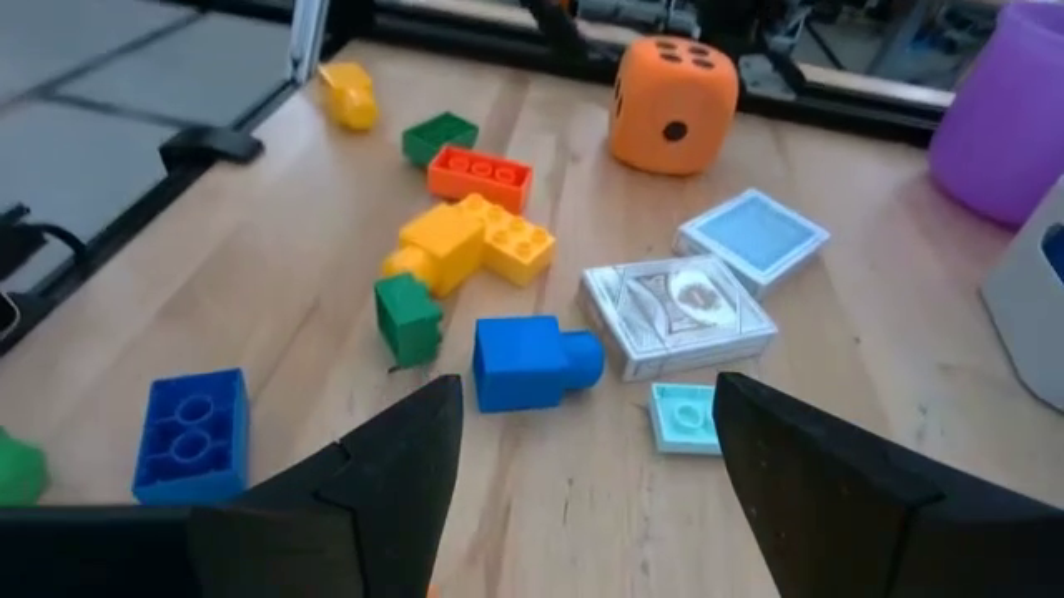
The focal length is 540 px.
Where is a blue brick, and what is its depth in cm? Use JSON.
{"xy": [532, 361], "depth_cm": 23.4}
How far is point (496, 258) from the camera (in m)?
0.308
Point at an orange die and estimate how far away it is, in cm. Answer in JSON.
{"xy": [675, 102], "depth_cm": 38.0}
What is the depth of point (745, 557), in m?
0.215
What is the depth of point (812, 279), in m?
0.352
